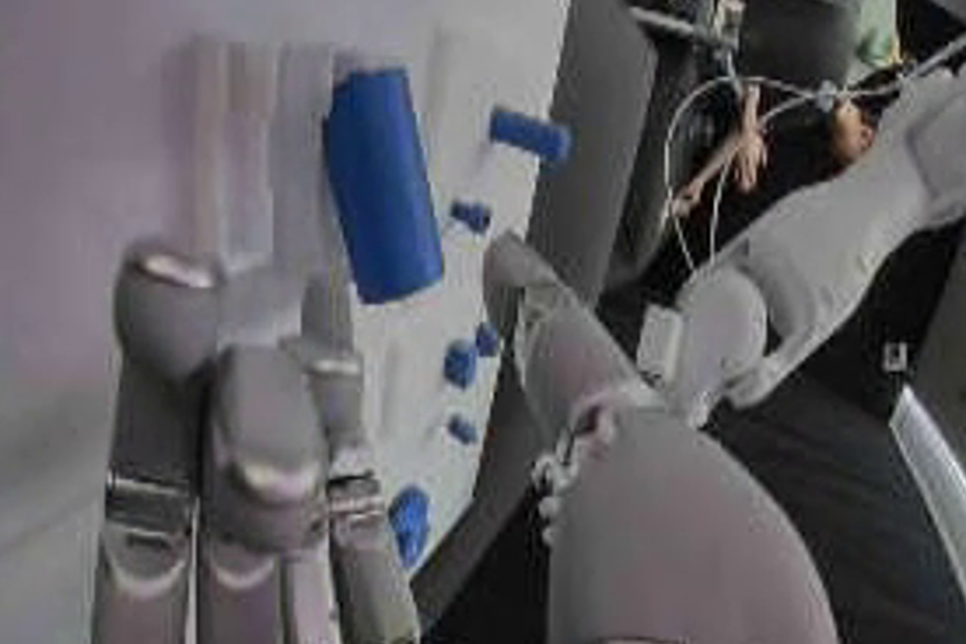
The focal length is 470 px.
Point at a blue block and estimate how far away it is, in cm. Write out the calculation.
Pixel: (383, 183)
Endpoints: (335, 194), (424, 177)
Apparent size = √((424 − 335)² + (194 − 177)²) = 91 px
Actual size ≈ 2.9 cm
Distance from the camera = focal length × actual size ÷ apparent size = 470 × 2.9 ÷ 91 = 15.0 cm
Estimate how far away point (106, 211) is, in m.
0.100
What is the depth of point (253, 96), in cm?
11.9
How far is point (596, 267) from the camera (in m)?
0.611
